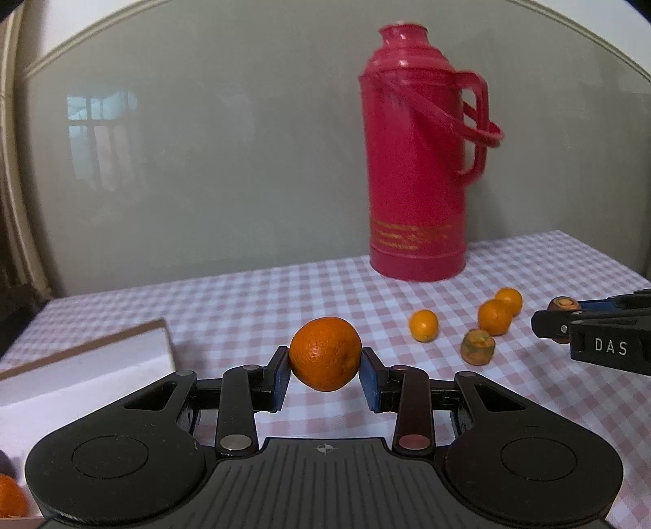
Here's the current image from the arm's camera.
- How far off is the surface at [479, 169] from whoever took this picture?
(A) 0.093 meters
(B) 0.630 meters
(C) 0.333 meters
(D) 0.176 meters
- C
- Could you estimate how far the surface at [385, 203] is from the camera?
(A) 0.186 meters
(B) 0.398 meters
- B
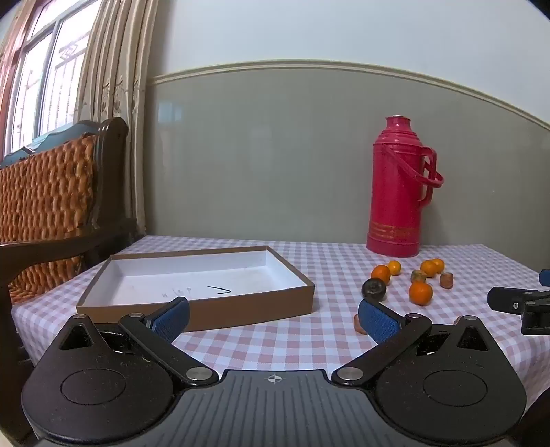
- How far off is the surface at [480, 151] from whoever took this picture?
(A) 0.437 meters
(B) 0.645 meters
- B
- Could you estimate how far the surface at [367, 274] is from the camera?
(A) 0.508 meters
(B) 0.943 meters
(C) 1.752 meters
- A
